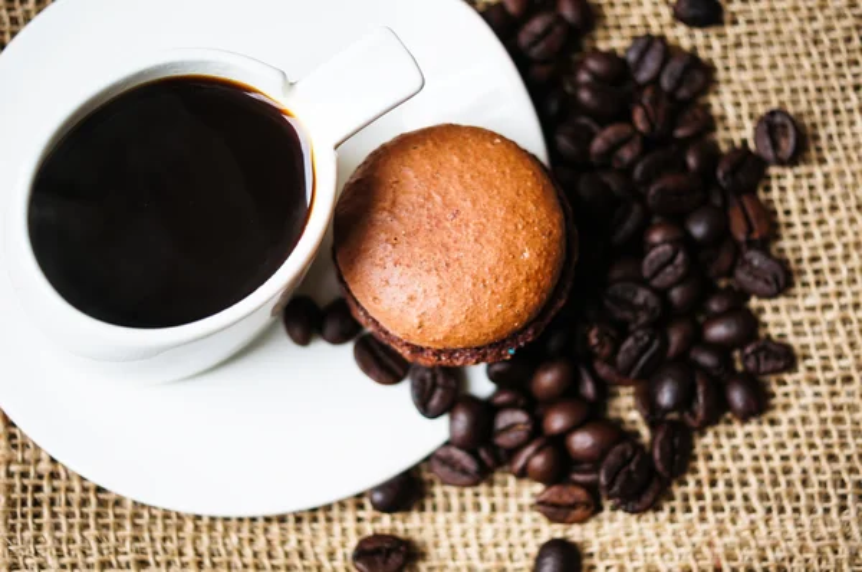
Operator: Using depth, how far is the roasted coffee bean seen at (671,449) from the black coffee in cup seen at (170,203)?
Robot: 11.7cm.
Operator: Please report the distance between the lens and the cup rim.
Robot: 23.5cm.
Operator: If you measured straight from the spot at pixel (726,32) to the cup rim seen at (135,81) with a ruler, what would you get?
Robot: 13.4cm.
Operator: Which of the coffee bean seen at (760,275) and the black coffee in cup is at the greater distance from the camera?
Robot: The coffee bean.
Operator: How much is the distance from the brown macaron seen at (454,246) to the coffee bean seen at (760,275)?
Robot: 7.6cm.
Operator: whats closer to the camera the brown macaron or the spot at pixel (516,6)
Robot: The brown macaron.
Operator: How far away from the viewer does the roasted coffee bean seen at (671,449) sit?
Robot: 28.2cm.
